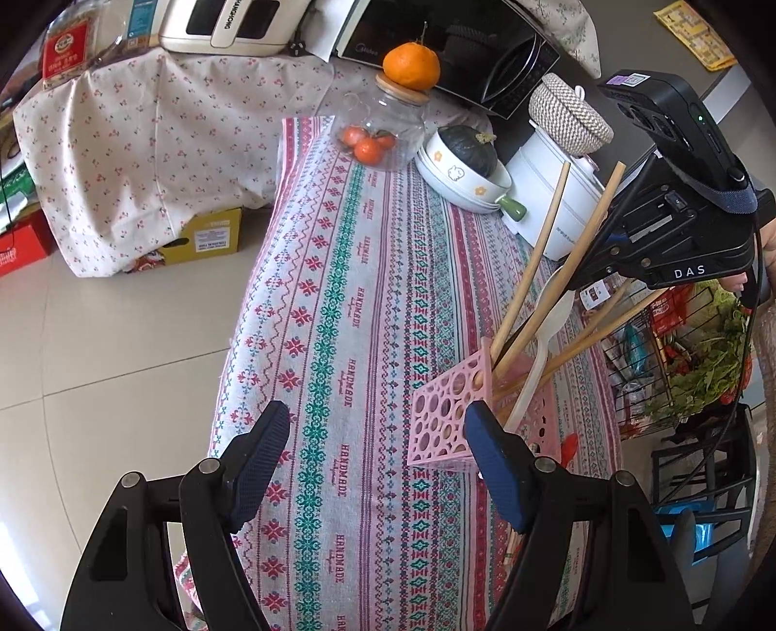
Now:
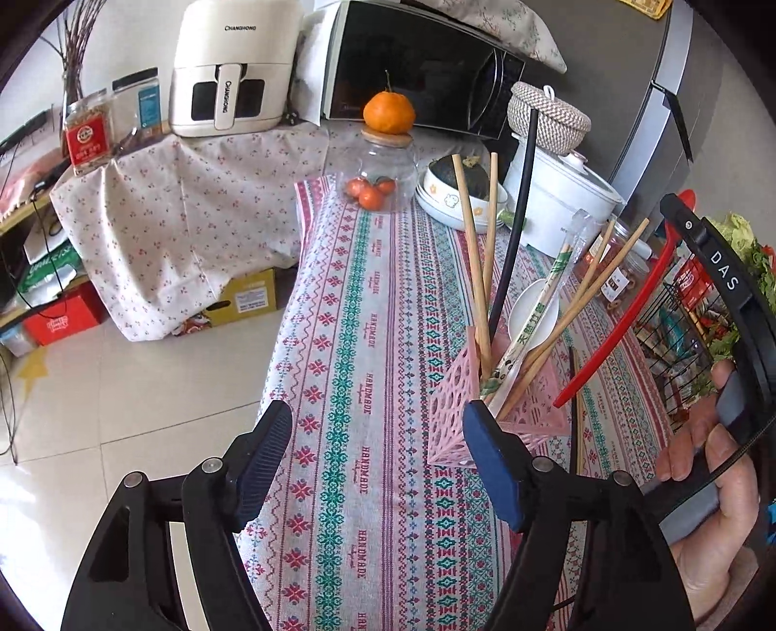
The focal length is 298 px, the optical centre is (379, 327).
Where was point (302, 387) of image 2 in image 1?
[276, 370]
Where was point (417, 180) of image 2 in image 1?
[421, 142]
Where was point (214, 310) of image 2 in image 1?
[170, 248]
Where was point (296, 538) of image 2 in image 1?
[272, 545]
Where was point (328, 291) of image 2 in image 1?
[312, 253]
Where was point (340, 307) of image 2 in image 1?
[324, 274]
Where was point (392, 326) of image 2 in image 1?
[379, 304]
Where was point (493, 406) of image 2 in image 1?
hidden
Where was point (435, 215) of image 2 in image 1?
[432, 182]
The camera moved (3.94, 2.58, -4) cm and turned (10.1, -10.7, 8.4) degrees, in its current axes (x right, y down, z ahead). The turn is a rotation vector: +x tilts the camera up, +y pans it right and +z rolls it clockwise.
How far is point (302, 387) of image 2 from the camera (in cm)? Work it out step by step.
Same point in image 1: (276, 370)
Lens distortion: small
Corrected for the turn = (276, 370) rotated by (-10.1, 10.7, -8.4) degrees = (343, 433)
Disparity in y = 433 − 387 = 46 px
Pixels from centre = 433 − 327 = 106 px
Depth = (focal length × move down − pixels from centre × move ahead) / disparity = (298 × 2.58 − 106 × (-4)) / 46 = (768.84 − (-424)) / 46 = 1192.84 / 46 = 25.9 cm
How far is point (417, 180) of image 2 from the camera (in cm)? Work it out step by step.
Same point in image 1: (421, 142)
Lens distortion: too large to triangulate
Estimated depth ≈ 47.6 cm
